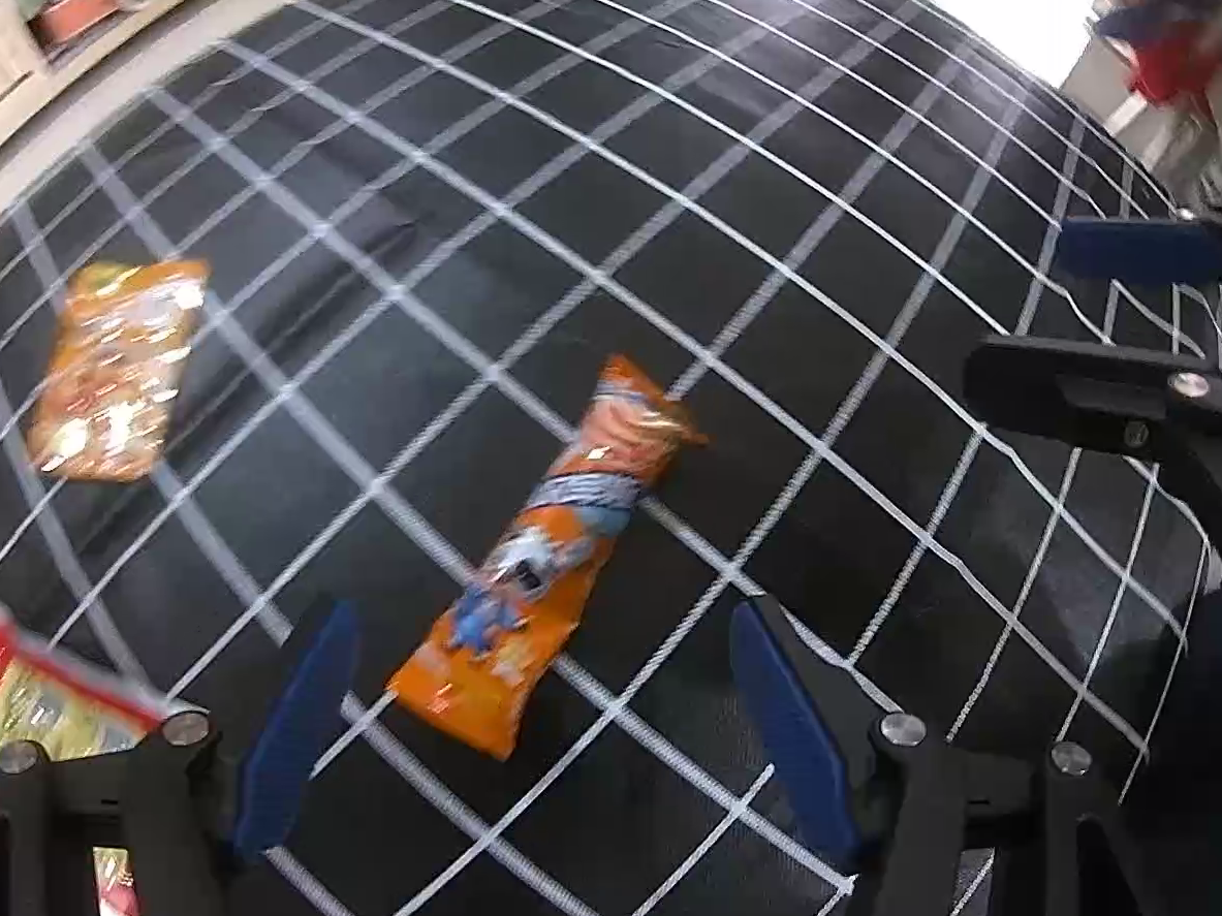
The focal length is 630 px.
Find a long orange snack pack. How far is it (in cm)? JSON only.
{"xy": [558, 557], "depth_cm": 15.6}
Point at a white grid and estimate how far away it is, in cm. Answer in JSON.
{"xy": [739, 206], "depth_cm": 22.7}
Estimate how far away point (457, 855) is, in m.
0.14
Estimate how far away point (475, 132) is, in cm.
24.3
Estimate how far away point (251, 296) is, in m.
0.21
